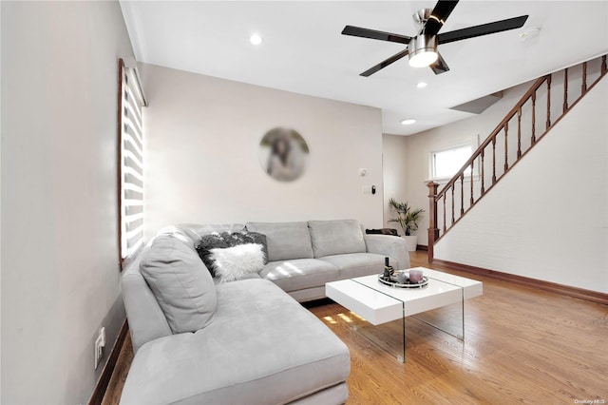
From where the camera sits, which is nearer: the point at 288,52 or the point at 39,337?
the point at 39,337

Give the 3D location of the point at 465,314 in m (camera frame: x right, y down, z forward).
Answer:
(1.50, 1.04, 2.52)

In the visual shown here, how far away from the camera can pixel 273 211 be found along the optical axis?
3.47 metres

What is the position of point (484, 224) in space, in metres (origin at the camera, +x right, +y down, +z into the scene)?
(2.60, 0.32, 3.88)

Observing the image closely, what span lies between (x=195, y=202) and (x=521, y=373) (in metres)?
3.10

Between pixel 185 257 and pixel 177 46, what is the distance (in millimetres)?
2163

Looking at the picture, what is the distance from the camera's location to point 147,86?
9.48ft

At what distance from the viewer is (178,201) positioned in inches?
117

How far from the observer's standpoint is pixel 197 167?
3064 millimetres

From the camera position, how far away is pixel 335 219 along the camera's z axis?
3.89 meters

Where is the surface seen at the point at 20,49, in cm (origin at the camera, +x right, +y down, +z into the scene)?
(-85, -46, 81)

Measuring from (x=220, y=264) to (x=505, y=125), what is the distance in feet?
13.6

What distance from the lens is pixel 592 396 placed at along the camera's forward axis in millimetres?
1436

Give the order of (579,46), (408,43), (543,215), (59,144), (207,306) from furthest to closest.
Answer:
(543,215)
(579,46)
(408,43)
(207,306)
(59,144)

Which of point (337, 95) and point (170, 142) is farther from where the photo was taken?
point (337, 95)

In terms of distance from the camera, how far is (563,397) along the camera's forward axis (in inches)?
56.4

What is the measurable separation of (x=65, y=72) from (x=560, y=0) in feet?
10.6

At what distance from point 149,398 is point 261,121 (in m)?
3.02

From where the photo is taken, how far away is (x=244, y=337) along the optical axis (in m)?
1.25

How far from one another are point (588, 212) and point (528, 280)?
1.02 m

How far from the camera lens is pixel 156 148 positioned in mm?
2896

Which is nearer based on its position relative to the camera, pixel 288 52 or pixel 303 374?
pixel 303 374

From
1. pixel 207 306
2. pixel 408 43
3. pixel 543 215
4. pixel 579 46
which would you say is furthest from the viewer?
pixel 543 215
